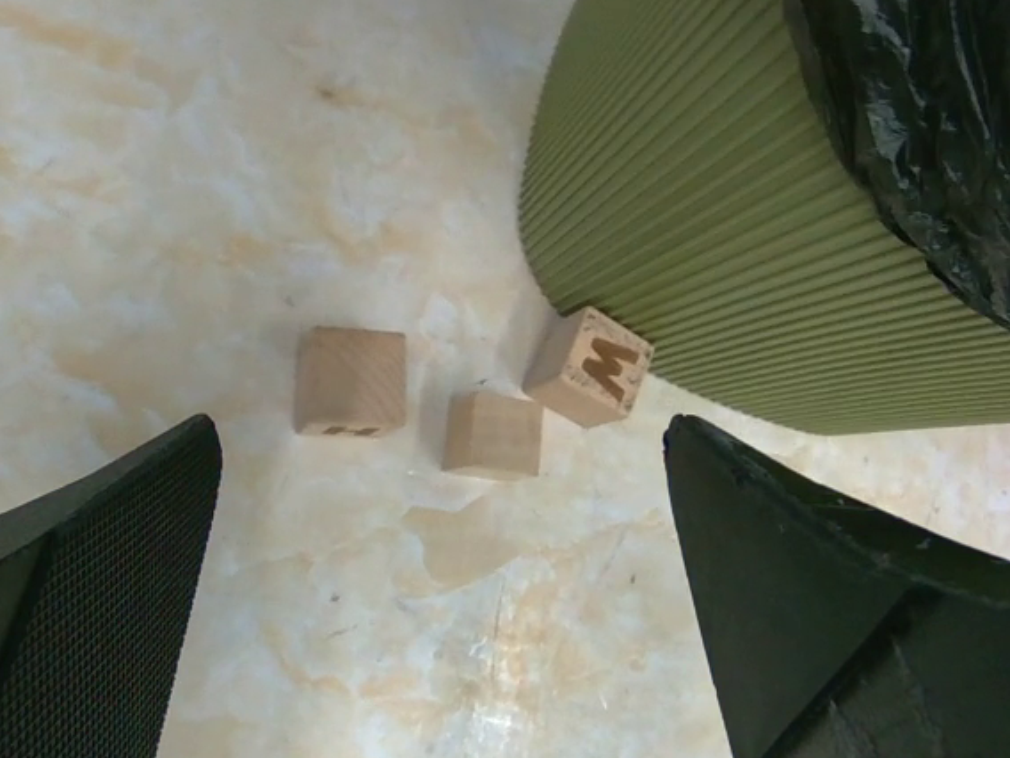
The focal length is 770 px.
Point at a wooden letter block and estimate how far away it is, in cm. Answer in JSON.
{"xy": [349, 376], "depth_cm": 23.4}
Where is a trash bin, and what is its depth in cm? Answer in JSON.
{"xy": [699, 228], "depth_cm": 21.0}
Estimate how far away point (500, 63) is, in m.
0.32
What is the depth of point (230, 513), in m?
0.24
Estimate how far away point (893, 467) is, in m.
0.33
